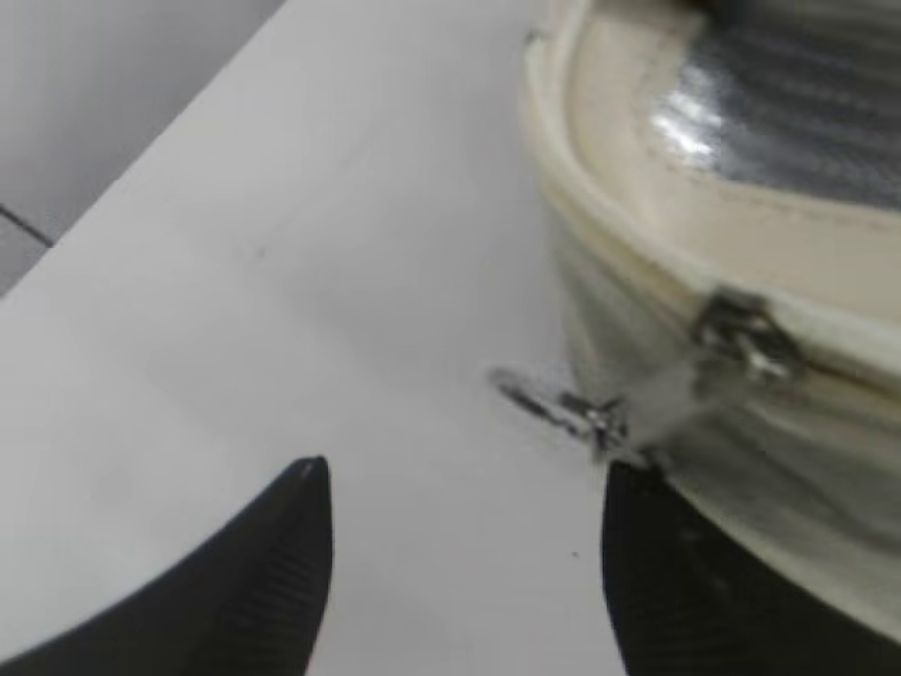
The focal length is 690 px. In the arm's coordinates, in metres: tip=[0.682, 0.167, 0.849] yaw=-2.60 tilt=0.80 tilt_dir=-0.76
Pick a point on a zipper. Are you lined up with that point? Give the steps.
Zipper: pixel (762, 342)
Where the gripper would land if it went straight down: (547, 557)
Gap right in the picture ~ 0.045 m
Gap up in the picture ~ 0.016 m
Picture right, in the arm's axes = (cos(yaw), sin(yaw)) = (cos(-2.60), sin(-2.60)) = (-0.857, -0.516)
Picture up, in the arm's axes = (-sin(yaw), cos(yaw)) = (0.516, -0.857)
Move = gap right * picture right + gap up * picture up = 0.045 * (-0.857, -0.516) + 0.016 * (0.516, -0.857) = (-0.030, -0.037) m
New position = tip + move = (0.682, 0.167) + (-0.030, -0.037) = (0.652, 0.130) m
Distance to move = sqrt((-0.030)**2 + (-0.037)**2) = 0.048 m
Lined up (within 0.02 m)? 0.048 >= 0.02, so no
